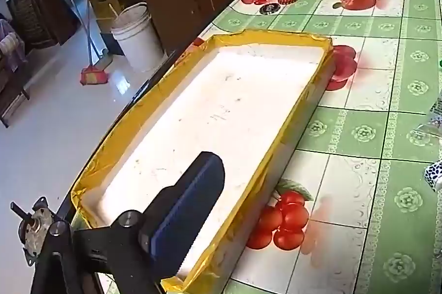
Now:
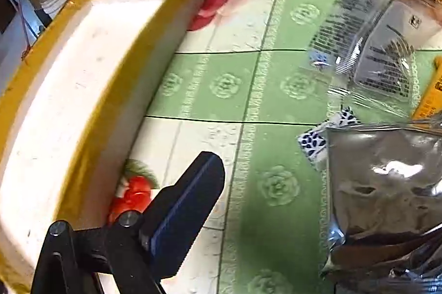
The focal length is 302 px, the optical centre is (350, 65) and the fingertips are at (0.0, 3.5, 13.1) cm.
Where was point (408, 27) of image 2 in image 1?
out of view
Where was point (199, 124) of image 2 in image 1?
[345, 158]
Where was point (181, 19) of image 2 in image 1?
[324, 82]
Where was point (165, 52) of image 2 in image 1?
[313, 106]
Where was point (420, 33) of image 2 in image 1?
out of view
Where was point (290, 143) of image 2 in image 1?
[416, 173]
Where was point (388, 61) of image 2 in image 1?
out of view
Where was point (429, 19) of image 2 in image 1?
out of view
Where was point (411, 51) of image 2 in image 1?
out of view
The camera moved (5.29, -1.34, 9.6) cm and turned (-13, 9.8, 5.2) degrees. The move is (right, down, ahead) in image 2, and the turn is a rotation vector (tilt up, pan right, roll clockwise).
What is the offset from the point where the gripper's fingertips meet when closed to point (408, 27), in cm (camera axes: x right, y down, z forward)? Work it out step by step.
Same point in image 1: out of view, so can't triangulate
Depth by eye ≈ 17.8 cm
Right of the camera = (x - centre x) * depth / focal length = (408 - 350) * 17.8 / 302 = 3.4 cm
Down from the camera = (y - centre y) * depth / focal length = (27 - 65) * 17.8 / 302 = -2.2 cm
From the fingertips = (right, down, depth) - fingertips = (3.4, -2.2, 17.8) - (0.0, 3.5, 13.1) = (3.4, -5.7, 4.7) cm
Between the fingers? no
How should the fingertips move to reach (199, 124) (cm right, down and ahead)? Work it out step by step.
Same point in image 1: (345, 158)
Lens distortion: too large to triangulate
Depth by eye ≈ 17.6 cm
Right of the camera ≈ -9.8 cm
Down from the camera ≈ 3.9 cm
From the fingertips = (right, down, depth) - fingertips = (-9.8, 3.9, 17.6) - (0.0, 3.5, 13.1) = (-9.8, 0.4, 4.5) cm
Between the fingers? no
